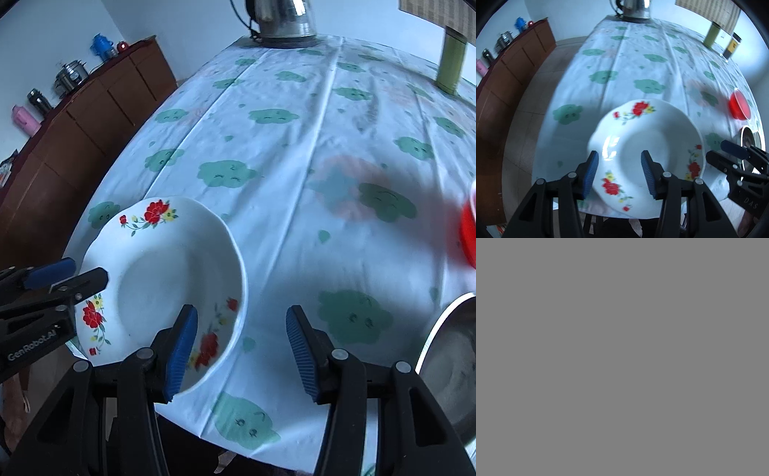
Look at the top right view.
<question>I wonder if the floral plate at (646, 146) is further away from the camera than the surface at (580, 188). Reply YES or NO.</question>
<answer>YES</answer>
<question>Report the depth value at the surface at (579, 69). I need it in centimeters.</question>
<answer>25.2 centimeters</answer>
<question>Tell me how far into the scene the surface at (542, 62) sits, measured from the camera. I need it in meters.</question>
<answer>1.453 meters</answer>
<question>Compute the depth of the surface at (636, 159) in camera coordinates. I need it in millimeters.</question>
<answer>171 millimeters</answer>
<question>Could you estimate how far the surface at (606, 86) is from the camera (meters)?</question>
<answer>0.231 meters</answer>
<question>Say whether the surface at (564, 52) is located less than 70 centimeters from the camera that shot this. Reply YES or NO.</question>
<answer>NO</answer>
